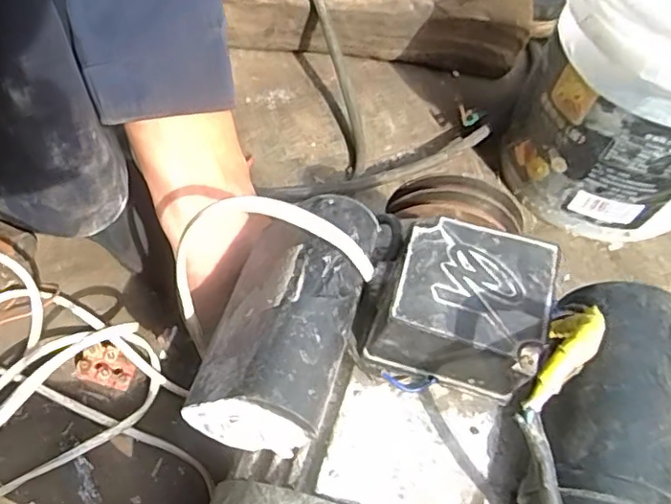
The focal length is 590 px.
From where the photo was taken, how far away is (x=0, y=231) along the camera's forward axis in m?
0.480

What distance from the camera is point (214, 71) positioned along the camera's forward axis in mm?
365

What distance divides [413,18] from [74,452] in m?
0.545

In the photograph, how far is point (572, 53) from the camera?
530mm

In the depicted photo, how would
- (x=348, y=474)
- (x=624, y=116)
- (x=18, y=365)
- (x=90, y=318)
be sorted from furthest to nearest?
(x=624, y=116) → (x=90, y=318) → (x=18, y=365) → (x=348, y=474)

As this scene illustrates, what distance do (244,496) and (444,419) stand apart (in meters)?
0.105

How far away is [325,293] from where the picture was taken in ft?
0.918

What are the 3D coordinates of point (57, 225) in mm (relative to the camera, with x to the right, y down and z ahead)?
(-175, -17, 350)

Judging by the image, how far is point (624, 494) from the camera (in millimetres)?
244

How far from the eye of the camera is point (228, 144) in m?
0.375

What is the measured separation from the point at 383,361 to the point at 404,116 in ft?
1.420

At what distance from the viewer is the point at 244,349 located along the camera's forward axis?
0.269m

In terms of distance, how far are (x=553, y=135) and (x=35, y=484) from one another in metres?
0.511

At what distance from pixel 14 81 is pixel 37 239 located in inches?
10.95

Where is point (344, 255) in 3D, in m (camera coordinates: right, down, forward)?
(0.002, 0.003, 0.291)

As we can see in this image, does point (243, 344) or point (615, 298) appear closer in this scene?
point (243, 344)

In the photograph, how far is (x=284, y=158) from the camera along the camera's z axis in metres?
0.624

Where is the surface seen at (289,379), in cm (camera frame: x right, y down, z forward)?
(-2.0, 5.5, 24.7)

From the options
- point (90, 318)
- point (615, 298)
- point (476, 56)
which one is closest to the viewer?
point (615, 298)

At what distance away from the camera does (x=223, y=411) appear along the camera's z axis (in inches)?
10.28

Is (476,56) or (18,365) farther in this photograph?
(476,56)

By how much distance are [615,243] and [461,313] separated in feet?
1.251

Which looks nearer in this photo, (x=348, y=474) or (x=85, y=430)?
(x=348, y=474)
